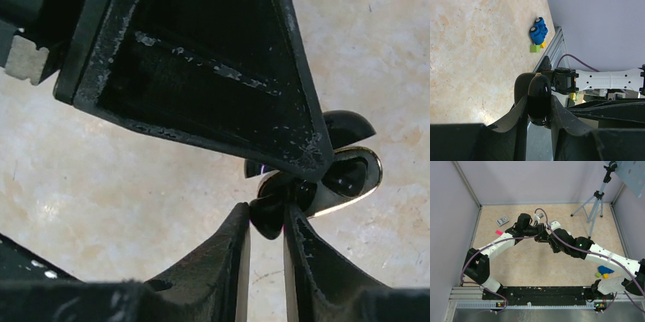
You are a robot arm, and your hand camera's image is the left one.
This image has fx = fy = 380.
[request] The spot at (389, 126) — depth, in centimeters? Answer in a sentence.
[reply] That's 33.3 cm.
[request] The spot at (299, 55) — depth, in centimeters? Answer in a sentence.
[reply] That's 10.9 cm.
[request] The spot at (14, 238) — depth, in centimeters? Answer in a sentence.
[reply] That's 40.0 cm.
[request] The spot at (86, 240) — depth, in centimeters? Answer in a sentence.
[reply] That's 38.8 cm.
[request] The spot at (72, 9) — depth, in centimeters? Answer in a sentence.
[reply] That's 9.4 cm.
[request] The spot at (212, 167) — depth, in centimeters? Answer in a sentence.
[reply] That's 36.4 cm.
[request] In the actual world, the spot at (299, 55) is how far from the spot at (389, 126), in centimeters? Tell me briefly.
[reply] Around 26.3 cm.
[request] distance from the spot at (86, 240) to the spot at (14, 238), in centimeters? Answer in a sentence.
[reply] They're about 7.0 cm apart.
